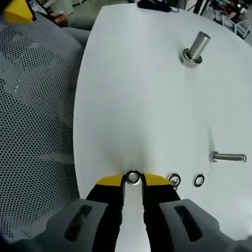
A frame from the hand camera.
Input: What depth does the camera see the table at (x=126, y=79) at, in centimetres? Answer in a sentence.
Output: The depth of the table at (x=126, y=79) is 14.8 centimetres.
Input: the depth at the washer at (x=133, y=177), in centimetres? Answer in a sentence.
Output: The distance from the camera to the washer at (x=133, y=177) is 12.4 centimetres.
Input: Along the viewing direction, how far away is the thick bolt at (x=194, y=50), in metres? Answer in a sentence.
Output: The distance between the lens and the thick bolt at (x=194, y=50) is 0.115 metres.
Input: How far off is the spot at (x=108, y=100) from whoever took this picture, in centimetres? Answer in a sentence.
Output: The range from the camera to the spot at (x=108, y=100) is 14.3 centimetres.
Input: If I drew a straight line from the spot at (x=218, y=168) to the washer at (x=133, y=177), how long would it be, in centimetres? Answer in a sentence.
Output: The straight-line distance between the spot at (x=218, y=168) and the washer at (x=133, y=177) is 13.3 centimetres.
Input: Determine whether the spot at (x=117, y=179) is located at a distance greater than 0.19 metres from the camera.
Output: No
